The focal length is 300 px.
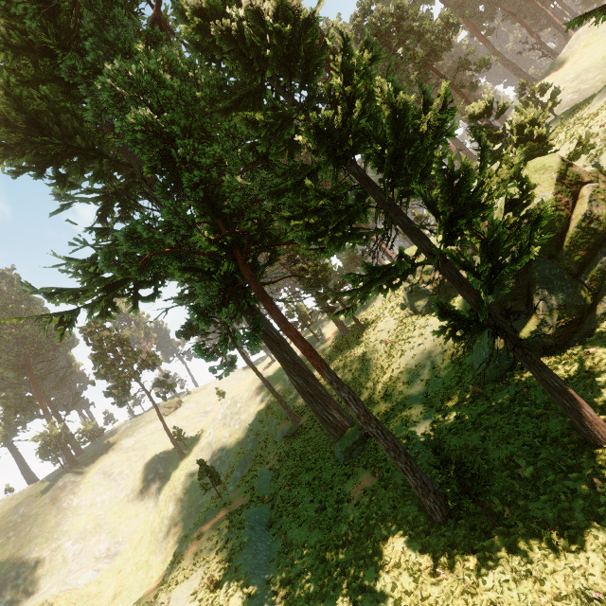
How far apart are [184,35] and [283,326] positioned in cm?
1209

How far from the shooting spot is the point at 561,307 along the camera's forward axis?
12977 millimetres

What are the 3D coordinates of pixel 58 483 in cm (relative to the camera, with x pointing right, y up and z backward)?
(-4117, -3034, -5097)

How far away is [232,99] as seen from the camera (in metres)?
12.5

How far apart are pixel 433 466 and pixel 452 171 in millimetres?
9895

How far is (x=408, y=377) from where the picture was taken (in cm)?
2156

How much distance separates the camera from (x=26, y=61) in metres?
21.1

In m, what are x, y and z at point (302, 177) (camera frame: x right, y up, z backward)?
(-0.02, 4.89, -11.81)

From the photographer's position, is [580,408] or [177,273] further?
[177,273]

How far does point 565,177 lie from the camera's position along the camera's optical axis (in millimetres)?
13375

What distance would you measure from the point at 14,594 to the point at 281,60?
57.7 meters

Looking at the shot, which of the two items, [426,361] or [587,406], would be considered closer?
[587,406]

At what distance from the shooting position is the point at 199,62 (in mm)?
14031

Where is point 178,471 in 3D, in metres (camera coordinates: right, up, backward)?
(-16.48, -22.24, -40.09)

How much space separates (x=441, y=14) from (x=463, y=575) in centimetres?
4369

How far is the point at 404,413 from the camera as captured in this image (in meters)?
19.0

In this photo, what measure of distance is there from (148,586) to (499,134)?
46958 mm

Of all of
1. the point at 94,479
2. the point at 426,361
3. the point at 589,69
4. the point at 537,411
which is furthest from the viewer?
the point at 94,479

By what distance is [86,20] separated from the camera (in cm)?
1521

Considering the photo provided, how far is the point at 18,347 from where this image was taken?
223ft

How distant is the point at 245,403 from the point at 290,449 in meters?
19.6

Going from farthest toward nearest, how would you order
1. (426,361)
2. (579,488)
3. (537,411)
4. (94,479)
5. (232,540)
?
(94,479)
(426,361)
(232,540)
(537,411)
(579,488)
